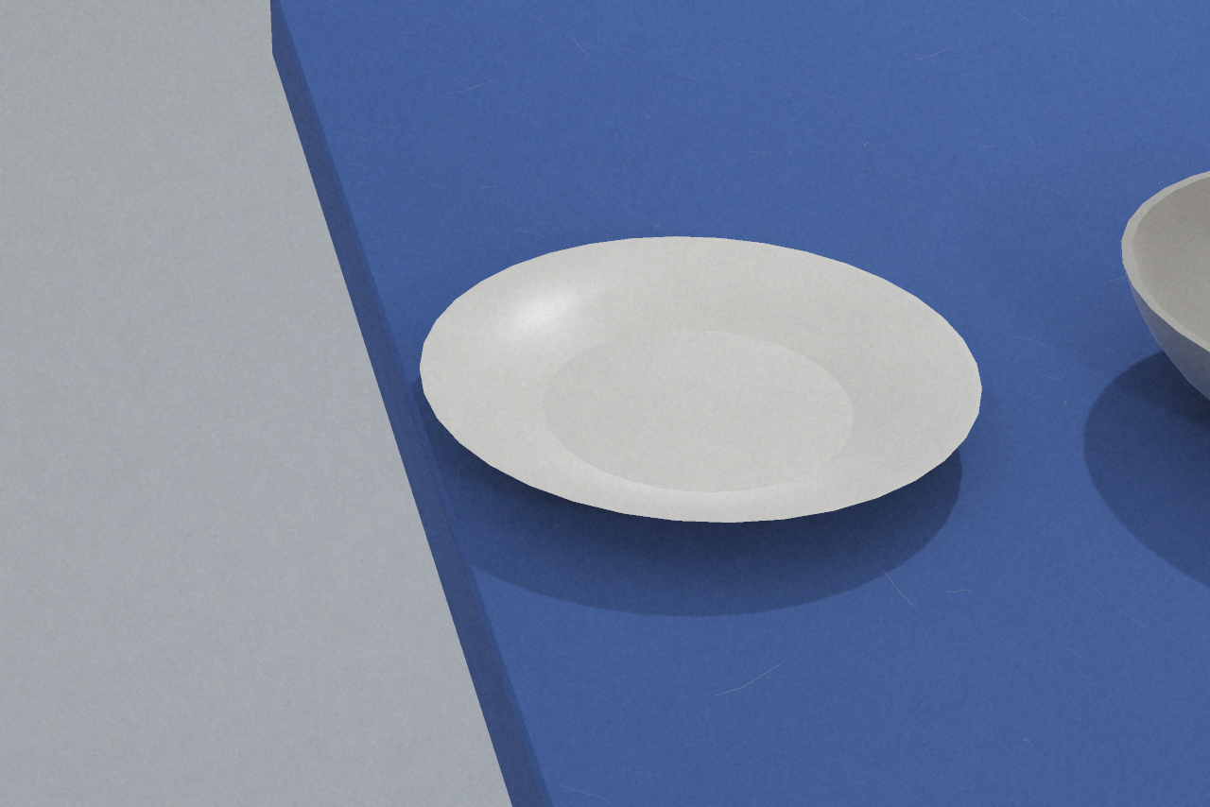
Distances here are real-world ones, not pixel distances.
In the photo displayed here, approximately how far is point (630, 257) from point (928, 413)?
0.377 ft

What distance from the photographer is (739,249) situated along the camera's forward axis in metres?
0.740

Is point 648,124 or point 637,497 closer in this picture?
point 637,497

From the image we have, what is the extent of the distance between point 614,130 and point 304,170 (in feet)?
4.671

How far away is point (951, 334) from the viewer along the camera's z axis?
69.8 cm

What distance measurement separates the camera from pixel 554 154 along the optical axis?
0.831m

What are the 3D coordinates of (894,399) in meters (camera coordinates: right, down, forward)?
(0.080, -0.001, 0.681)

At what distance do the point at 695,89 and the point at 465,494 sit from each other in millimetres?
275

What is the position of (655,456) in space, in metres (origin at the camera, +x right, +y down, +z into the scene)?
(0.014, 0.014, 0.663)

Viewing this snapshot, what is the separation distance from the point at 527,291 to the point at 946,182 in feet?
0.576

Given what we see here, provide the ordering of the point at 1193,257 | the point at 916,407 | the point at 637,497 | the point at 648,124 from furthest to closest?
the point at 648,124 > the point at 1193,257 > the point at 916,407 > the point at 637,497

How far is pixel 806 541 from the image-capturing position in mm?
638

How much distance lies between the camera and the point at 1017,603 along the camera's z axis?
0.617m

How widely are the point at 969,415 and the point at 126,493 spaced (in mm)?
1206

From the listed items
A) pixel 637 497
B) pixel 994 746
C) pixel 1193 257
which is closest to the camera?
pixel 994 746

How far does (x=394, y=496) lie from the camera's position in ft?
5.863

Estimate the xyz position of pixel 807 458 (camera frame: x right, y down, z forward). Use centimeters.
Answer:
(5.5, 1.5, 66.5)

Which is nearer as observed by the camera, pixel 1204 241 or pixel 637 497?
pixel 637 497

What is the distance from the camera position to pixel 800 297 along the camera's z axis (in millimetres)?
726

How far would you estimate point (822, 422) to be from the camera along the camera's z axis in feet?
2.233

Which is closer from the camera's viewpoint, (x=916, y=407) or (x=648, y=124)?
(x=916, y=407)

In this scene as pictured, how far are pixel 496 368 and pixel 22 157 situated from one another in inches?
65.04

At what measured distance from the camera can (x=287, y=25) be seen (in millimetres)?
920
